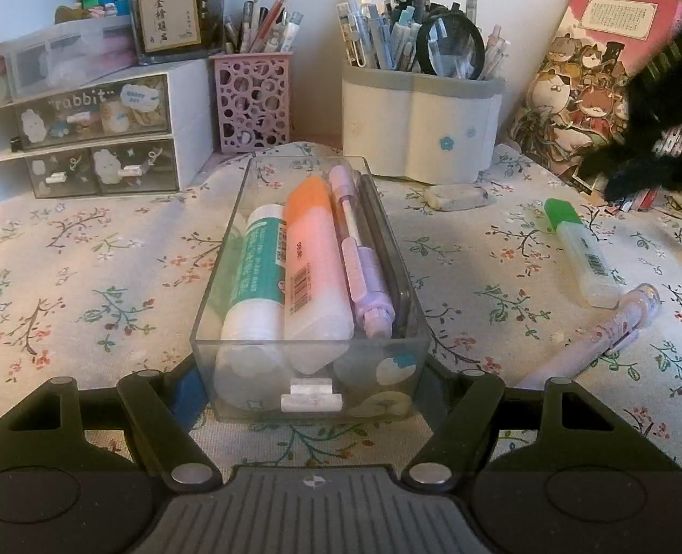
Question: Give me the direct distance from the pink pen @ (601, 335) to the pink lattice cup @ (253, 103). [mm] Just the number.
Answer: 330

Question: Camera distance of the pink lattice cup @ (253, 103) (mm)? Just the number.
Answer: 340

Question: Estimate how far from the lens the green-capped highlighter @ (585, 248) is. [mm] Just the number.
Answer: 222

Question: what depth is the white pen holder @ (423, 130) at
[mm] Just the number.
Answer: 284

